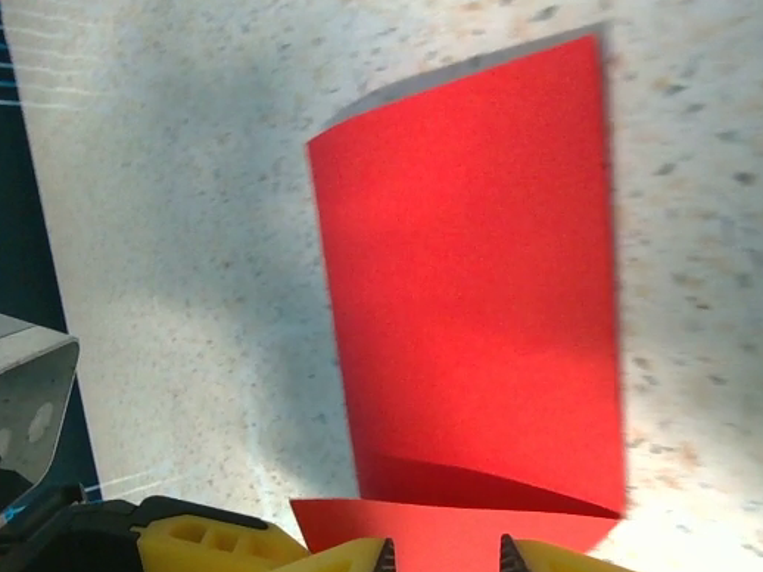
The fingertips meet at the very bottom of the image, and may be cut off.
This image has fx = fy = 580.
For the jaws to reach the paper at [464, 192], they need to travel 0.2 in to the right, 1.8 in up and 2.9 in forward.
